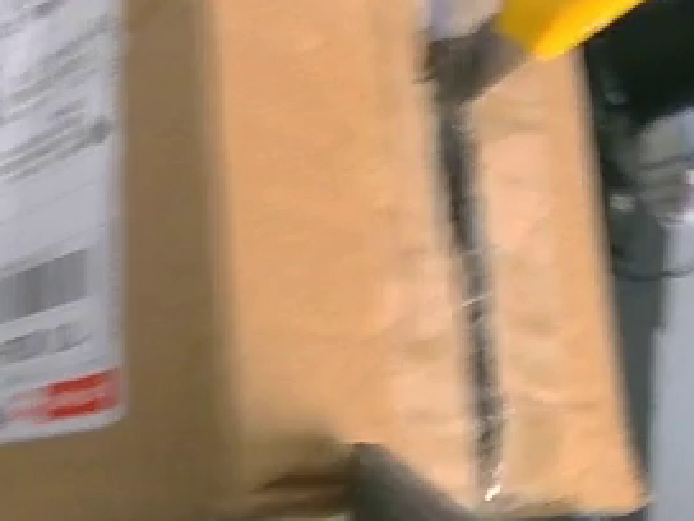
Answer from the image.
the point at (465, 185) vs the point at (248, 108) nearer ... the point at (248, 108)
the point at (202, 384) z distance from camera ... 14.1cm
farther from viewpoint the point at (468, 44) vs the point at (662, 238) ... the point at (662, 238)
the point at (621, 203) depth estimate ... 54.6cm
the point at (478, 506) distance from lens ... 17.2cm
